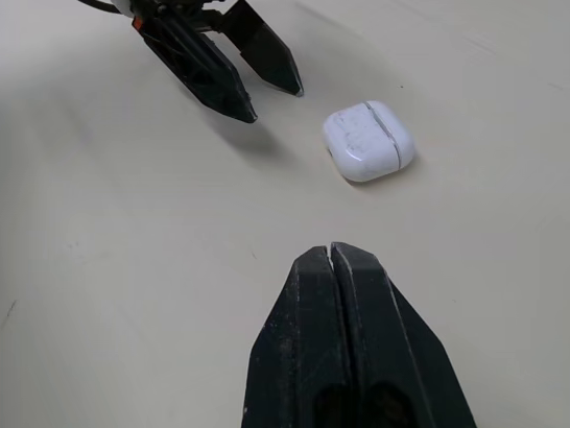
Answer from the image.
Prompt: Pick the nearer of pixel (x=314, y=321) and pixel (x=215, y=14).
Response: pixel (x=314, y=321)

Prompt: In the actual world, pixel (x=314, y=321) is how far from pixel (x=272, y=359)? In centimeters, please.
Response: 0.9

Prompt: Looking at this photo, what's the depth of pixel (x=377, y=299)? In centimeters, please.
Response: 6.9

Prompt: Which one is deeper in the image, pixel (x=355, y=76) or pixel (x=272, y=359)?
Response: pixel (x=355, y=76)

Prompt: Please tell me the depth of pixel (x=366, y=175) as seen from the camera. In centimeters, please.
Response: 22.7

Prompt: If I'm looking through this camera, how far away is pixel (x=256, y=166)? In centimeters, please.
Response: 25.1

